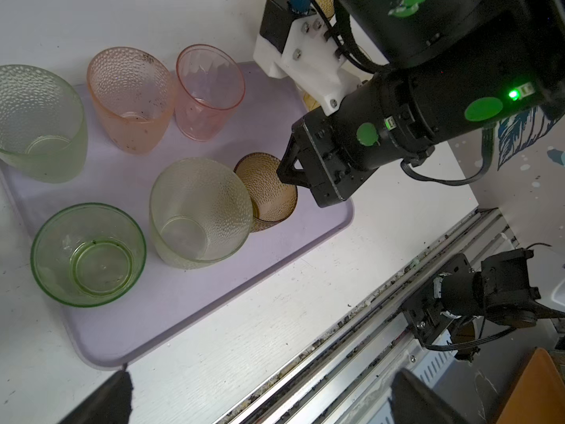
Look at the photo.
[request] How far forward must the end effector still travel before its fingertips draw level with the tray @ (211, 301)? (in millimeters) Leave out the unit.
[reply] 175
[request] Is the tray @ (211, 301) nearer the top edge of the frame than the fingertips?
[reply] yes
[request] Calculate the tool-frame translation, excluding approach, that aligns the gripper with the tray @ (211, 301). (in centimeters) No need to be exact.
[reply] left: 5, then down: 12
